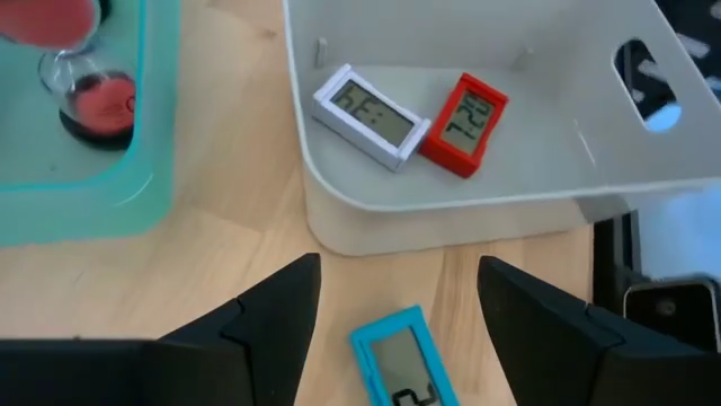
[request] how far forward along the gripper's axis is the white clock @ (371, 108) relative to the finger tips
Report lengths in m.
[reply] roughly 0.121 m
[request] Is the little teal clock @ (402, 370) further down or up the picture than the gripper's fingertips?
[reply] down
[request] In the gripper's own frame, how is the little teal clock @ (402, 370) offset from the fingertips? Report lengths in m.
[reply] right by 0.007 m, down by 0.068 m, forward by 0.031 m
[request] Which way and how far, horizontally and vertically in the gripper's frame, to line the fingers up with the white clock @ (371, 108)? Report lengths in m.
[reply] left by 0.006 m, up by 0.037 m
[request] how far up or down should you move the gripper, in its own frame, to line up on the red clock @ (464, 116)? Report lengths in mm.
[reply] up by 31 mm
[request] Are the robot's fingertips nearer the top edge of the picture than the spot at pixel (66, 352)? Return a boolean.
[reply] true
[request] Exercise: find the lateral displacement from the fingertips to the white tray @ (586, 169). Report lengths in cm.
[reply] right by 13.4 cm
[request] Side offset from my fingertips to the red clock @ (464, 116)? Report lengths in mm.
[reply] right by 52 mm
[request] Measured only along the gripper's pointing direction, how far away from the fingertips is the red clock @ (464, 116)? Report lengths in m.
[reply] roughly 0.134 m
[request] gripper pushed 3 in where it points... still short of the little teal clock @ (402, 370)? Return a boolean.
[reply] false
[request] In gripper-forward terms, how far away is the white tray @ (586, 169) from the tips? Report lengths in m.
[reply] roughly 0.134 m
